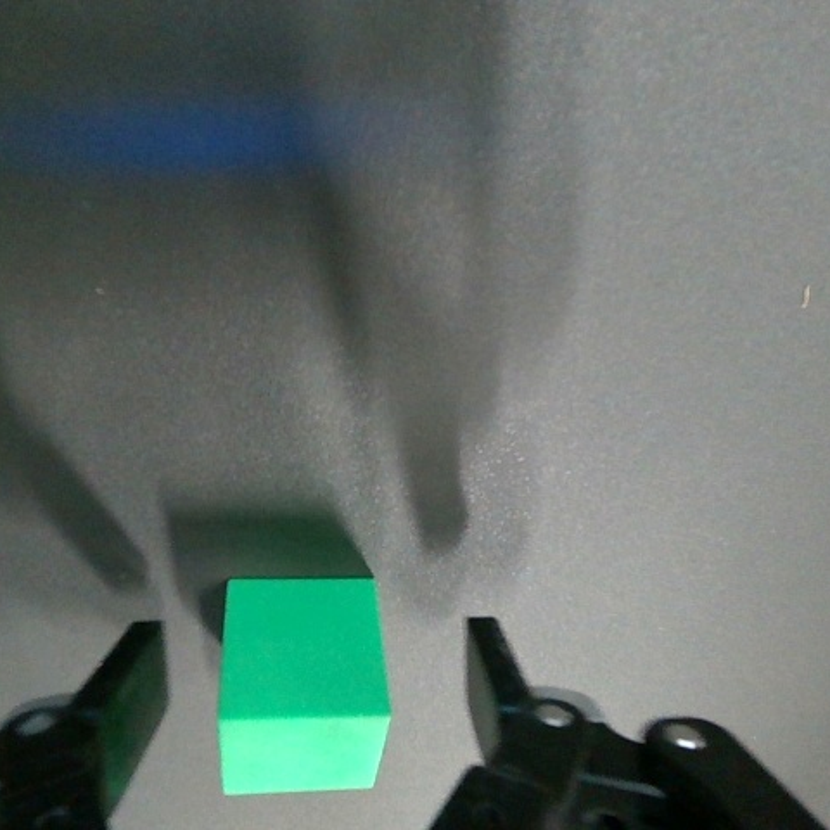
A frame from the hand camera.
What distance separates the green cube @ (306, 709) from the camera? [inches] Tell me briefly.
From where the picture was taken, the green cube @ (306, 709) is about 5.3 inches away.
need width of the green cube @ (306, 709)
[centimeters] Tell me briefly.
The real width of the green cube @ (306, 709) is roughly 3.4 centimeters.
